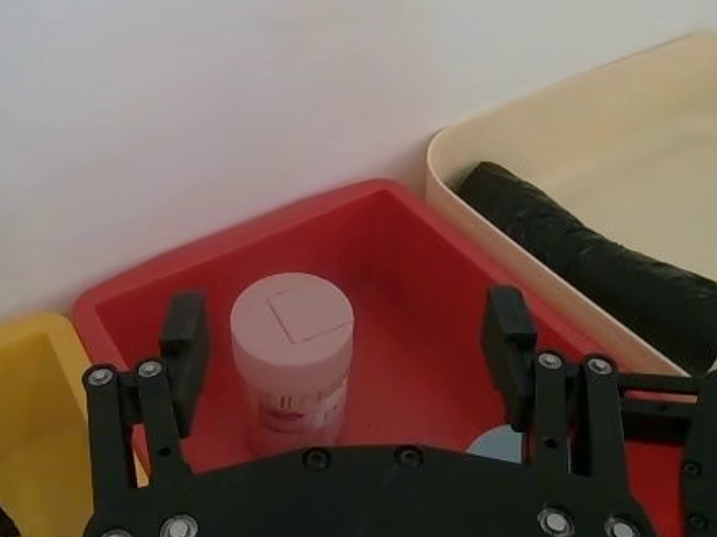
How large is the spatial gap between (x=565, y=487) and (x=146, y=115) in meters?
0.22

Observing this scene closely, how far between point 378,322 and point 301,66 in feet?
0.49

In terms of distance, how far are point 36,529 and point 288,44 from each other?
9.32 inches

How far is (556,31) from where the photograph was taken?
0.42 meters

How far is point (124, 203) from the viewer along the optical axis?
0.27 metres

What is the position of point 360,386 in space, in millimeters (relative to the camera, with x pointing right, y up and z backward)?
(1, -61, -338)

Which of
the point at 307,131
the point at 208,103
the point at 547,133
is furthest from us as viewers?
the point at 547,133

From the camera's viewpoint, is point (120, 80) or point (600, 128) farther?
point (600, 128)

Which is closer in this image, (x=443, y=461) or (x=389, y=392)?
(x=443, y=461)

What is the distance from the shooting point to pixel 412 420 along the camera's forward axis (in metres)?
0.33

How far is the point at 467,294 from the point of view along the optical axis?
0.32 meters

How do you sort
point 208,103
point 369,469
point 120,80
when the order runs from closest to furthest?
point 369,469, point 120,80, point 208,103

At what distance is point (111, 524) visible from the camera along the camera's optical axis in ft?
0.36

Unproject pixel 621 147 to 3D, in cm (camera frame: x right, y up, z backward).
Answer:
(21.4, 9.9, -53.2)

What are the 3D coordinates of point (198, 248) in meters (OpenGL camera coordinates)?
(-0.077, 0.009, -0.305)

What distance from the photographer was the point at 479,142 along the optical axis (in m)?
0.42

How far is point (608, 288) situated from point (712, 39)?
0.31 metres

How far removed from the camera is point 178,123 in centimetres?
27.0

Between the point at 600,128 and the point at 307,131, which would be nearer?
the point at 307,131

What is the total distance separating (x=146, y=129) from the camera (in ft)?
0.86

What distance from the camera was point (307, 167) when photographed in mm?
337

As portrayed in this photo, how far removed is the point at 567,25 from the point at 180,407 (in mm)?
379
